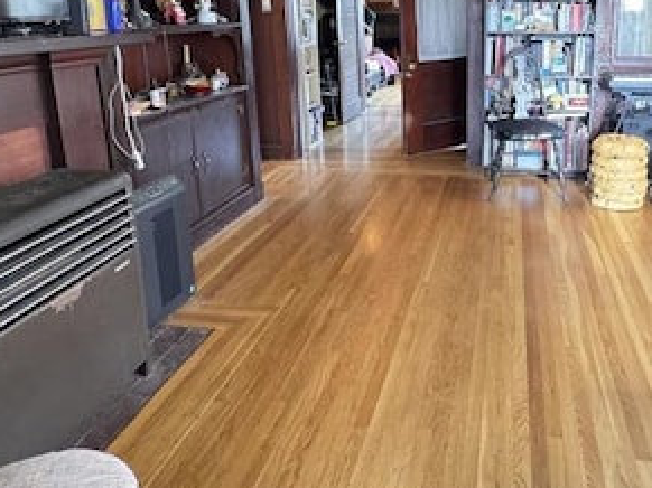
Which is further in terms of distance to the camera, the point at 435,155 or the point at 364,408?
the point at 435,155

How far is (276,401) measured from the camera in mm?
2223

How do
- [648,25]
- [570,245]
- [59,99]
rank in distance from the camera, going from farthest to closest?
[648,25] > [570,245] > [59,99]

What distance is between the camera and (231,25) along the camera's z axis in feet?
11.5

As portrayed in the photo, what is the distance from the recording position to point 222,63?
3.79m

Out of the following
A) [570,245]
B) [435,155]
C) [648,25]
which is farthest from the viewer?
[435,155]

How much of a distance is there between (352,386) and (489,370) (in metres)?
0.52

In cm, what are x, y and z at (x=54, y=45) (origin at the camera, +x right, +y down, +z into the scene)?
(-96, -73, 209)

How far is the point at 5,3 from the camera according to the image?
6.38ft

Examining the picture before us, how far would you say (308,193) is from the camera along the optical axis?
435 cm

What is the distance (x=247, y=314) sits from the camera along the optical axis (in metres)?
2.81

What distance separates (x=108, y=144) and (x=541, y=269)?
2209 mm

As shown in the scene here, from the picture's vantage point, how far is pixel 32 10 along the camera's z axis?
2044 mm

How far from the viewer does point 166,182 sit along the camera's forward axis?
8.74 feet

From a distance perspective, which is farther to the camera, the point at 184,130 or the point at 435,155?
the point at 435,155

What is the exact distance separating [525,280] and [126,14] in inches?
97.5

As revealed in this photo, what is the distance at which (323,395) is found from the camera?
2.22 m

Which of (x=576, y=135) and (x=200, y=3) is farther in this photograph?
(x=576, y=135)

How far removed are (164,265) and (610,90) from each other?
3.42m

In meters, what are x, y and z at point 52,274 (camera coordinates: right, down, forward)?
(-0.79, 0.06, 1.87)

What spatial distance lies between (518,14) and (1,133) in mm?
3493

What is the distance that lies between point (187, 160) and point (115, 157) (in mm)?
691

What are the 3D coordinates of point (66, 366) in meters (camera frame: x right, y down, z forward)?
(-0.76, 0.33, 1.97)
